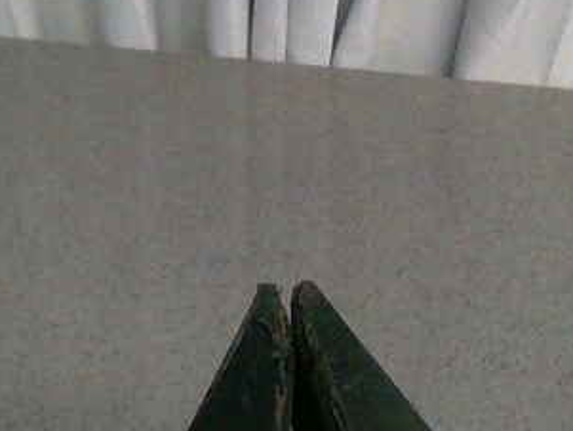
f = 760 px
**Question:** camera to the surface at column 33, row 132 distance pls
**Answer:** Around 0.564 meters.

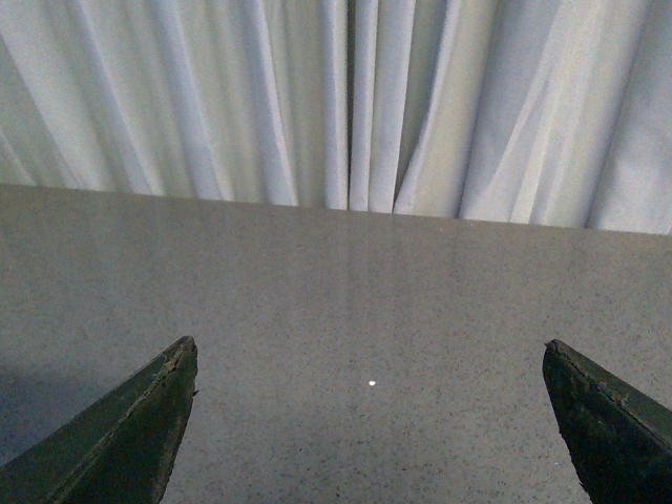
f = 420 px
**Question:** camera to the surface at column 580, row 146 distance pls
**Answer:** Around 0.567 meters.

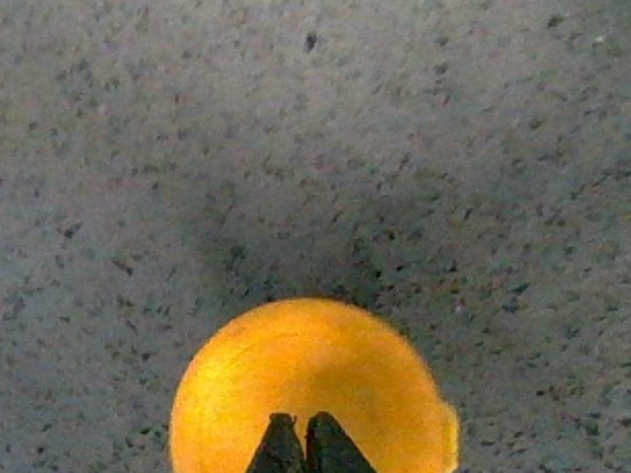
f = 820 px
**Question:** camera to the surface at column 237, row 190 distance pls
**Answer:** Around 0.190 meters.

